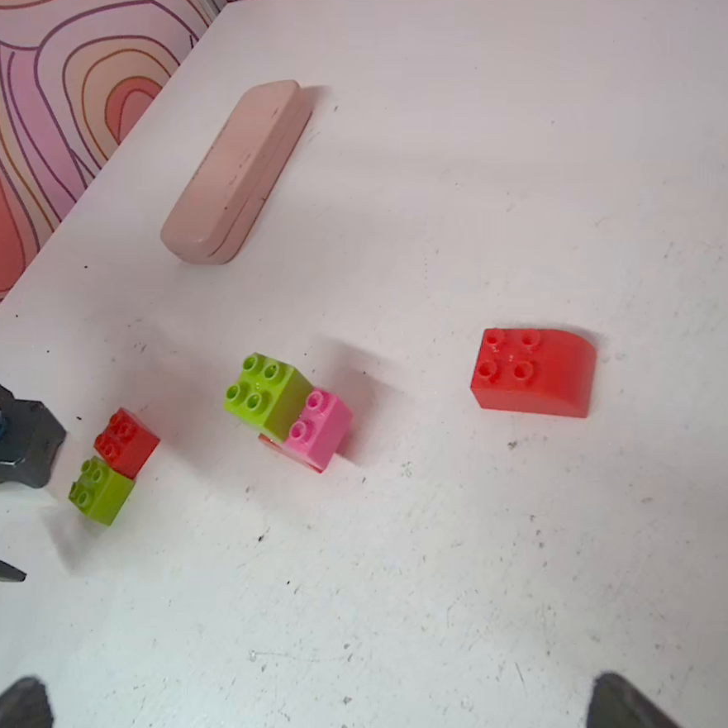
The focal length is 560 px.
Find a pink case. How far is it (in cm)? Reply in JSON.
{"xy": [208, 223], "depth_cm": 43.2}
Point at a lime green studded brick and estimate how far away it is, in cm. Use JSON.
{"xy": [268, 396], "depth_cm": 26.8}
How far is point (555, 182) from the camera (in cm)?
32.1
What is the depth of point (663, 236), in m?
0.271
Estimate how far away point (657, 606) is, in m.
0.204
